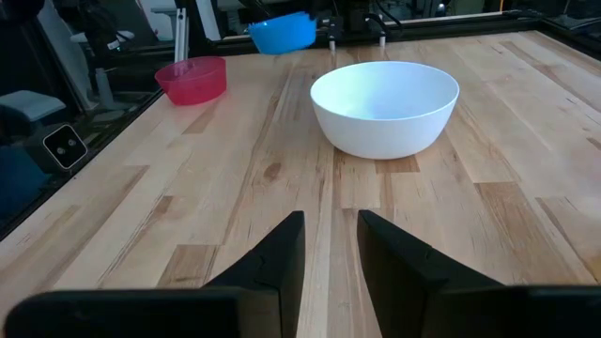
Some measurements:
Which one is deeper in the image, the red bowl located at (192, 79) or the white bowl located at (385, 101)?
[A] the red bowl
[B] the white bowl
A

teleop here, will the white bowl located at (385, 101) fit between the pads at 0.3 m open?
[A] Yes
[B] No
A

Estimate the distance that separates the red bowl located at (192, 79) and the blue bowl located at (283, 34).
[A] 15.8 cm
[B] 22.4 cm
A

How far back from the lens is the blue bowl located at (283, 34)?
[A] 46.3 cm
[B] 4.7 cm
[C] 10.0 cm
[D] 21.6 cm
A

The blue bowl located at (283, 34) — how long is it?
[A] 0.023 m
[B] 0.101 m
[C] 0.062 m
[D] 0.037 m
B

